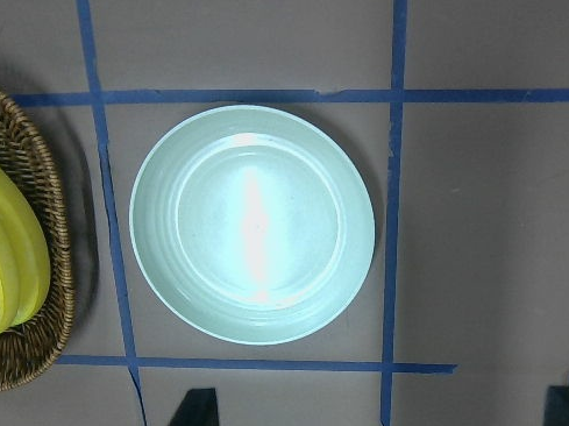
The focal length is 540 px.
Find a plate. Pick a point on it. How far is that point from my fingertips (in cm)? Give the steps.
Where the fingertips would meet: at (379, 400), depth ≈ 15.9 cm
Plate: at (253, 234), depth ≈ 45.3 cm
Forward = object depth - fingertip depth = 45.3 - 15.9 = 29.4 cm
Right of the fingertips ≈ -8.4 cm
Down from the fingertips ≈ -6.7 cm
Total distance = √(forward² + right² + down²) = √(29.4² + (-8.4)² + (-6.7)²) = 31.3 cm
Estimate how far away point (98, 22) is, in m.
0.414
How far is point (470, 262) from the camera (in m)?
0.459
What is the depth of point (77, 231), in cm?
46.9
